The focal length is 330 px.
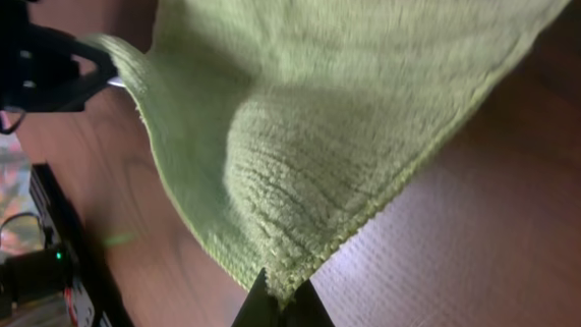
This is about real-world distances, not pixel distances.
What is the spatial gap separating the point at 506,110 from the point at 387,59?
0.057 metres

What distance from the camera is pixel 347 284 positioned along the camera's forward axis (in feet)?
0.644

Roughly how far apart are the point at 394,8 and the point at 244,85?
0.353 ft

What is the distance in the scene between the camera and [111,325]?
377mm

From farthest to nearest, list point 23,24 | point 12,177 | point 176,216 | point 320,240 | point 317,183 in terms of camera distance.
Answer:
1. point 12,177
2. point 176,216
3. point 23,24
4. point 317,183
5. point 320,240

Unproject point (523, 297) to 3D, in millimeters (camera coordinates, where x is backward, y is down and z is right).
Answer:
(-143, 58, 100)

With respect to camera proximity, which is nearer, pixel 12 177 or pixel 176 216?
pixel 176 216

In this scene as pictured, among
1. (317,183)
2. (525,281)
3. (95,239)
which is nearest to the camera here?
(317,183)

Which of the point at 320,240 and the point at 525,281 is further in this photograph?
the point at 525,281

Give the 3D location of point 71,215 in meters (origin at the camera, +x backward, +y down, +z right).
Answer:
(-0.472, 0.077, -0.324)

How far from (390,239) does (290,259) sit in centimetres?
10.4

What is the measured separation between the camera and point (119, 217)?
1.251 feet

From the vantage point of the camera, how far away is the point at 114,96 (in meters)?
0.365

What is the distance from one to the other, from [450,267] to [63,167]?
1.758 ft

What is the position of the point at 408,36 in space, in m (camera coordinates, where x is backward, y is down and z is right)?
(-0.159, -0.060, 0.056)

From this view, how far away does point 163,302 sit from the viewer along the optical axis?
1.096 ft

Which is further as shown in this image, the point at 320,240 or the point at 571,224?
the point at 571,224

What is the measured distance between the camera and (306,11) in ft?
0.640

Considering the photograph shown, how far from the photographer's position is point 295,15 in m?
0.200

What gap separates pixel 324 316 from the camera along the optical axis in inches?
2.55

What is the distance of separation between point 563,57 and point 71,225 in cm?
55.0

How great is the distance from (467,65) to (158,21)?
0.250 meters

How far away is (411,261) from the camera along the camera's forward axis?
172 mm
